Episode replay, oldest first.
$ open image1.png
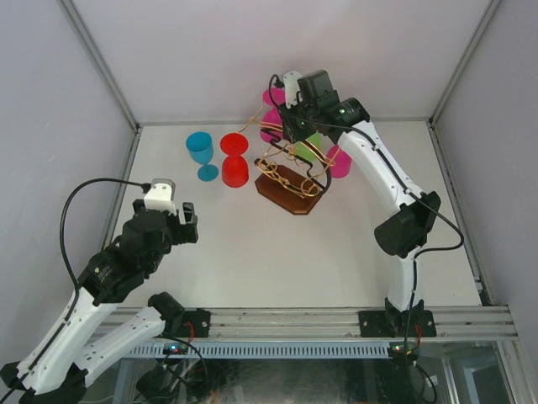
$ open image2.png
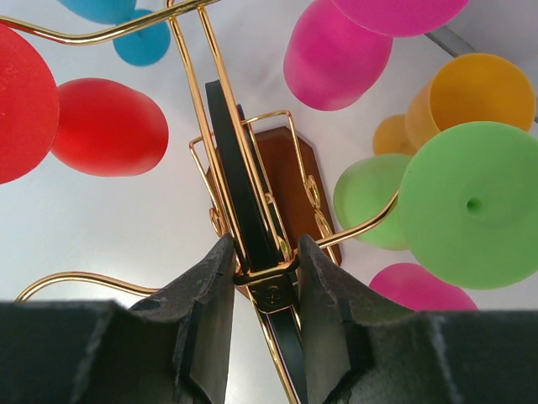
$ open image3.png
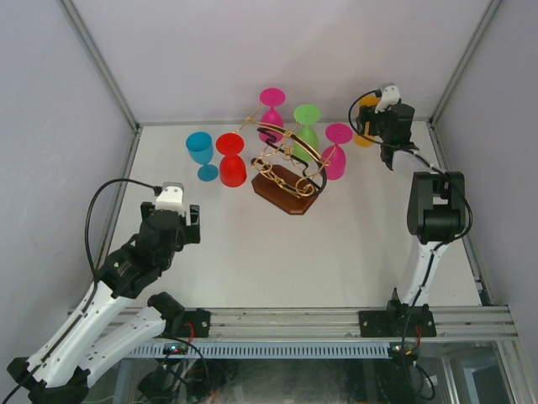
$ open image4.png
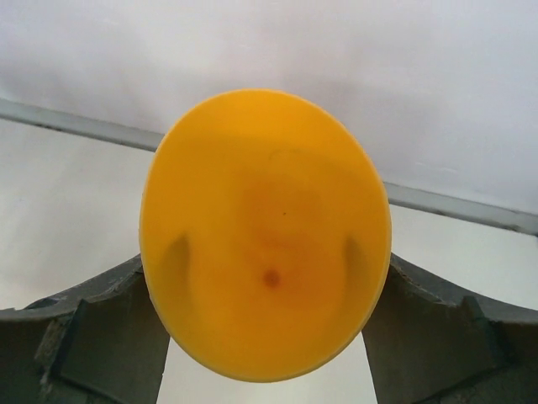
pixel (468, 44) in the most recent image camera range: 23.0 centimeters
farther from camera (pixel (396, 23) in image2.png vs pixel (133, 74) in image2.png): pixel (133, 74) in image2.png
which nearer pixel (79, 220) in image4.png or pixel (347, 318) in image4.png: pixel (347, 318) in image4.png
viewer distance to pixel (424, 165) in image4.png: 35.0 centimeters
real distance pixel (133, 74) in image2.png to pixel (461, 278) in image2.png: 43.5 centimeters
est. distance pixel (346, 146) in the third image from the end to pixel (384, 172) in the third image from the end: 18.5 centimeters
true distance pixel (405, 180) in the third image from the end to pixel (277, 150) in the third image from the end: 27.5 centimeters
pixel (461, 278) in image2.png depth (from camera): 14.5 centimeters
